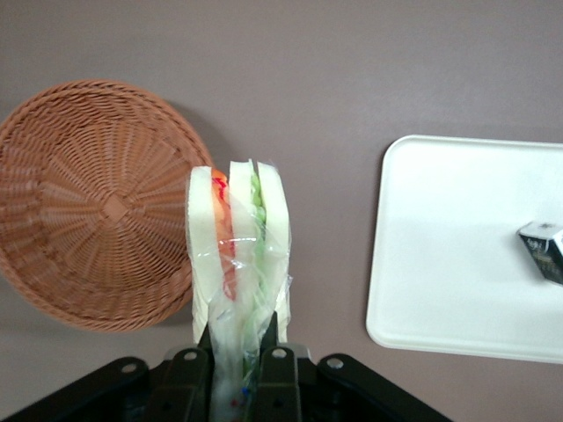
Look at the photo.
Query: what is distance of the basket at x=92, y=207 to the camera
Give it in meters.
Result: 0.434 meters
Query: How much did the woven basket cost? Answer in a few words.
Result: Can't tell from the photo.
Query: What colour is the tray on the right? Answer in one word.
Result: White
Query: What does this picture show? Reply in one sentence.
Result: A black gripper holds a sandwich in clear plastic wrapping above a grey surface, with a round wicker basket on the left and a white tray holding a small black and white object on the right.
